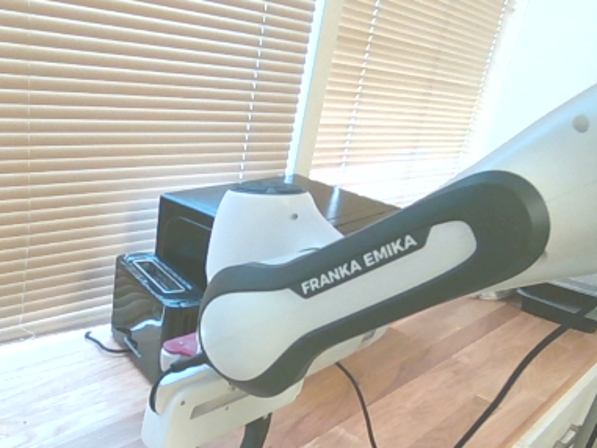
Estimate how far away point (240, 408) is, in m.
0.635
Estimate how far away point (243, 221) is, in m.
0.528
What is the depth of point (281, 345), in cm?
42.6
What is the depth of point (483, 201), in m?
0.345
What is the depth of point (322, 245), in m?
0.515
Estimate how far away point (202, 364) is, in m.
0.584
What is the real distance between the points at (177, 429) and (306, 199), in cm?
23.8
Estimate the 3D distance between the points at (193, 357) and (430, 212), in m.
0.285
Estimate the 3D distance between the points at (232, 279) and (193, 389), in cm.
15.9
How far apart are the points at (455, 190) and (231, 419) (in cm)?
35.4
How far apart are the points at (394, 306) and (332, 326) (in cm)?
4.3
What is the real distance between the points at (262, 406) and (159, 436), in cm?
13.2
